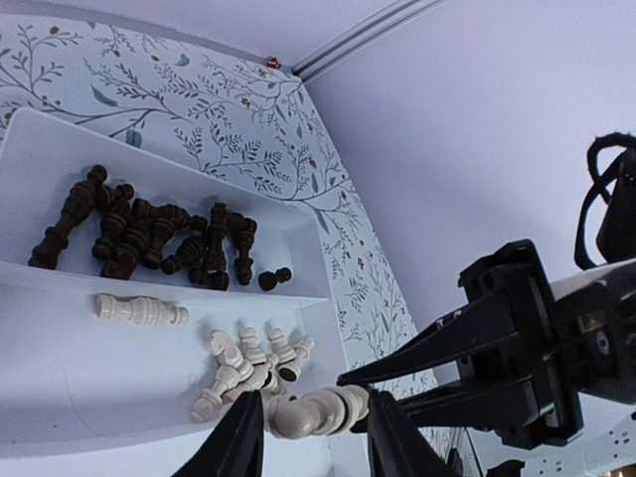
### Measure the straight-line distance from the spot at (532, 203) to the spot at (357, 81). (Unit: m) Format: JSON
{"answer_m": 0.363}

### Let me check the distance from the spot at (46, 246) to the spot at (405, 353). (Unit: m) Format: JSON
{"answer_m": 0.178}

### Say the depth of the spot at (532, 203). (Unit: m) Format: JSON
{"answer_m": 0.472}

### The spot at (392, 152) vs the spot at (46, 246): how much deeper into the scene is the first in m? Format: JSON
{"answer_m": 0.424}

### Need depth of the spot at (405, 353) from the camera. (Unit: m) Format: JSON
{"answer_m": 0.131}

